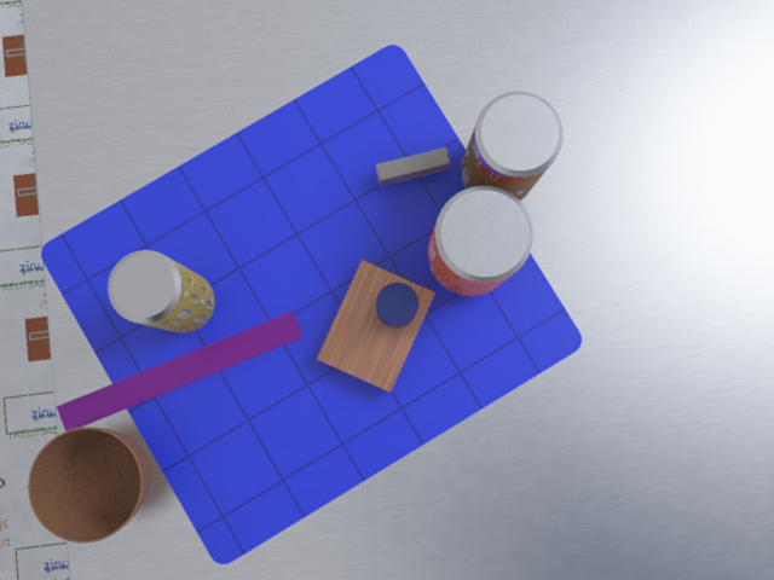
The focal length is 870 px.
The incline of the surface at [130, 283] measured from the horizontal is 0°.
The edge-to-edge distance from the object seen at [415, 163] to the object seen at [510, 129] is 1.1 centimetres.
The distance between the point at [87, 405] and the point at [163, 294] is 18.1 centimetres.
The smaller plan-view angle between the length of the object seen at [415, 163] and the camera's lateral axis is 14°.
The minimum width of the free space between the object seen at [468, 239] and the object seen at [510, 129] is 0.8 centimetres.
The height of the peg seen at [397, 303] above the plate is 4.5 centimetres.
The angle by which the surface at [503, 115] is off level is 0°.
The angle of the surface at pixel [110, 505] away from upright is 90°.
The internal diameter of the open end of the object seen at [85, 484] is 8.5 centimetres.
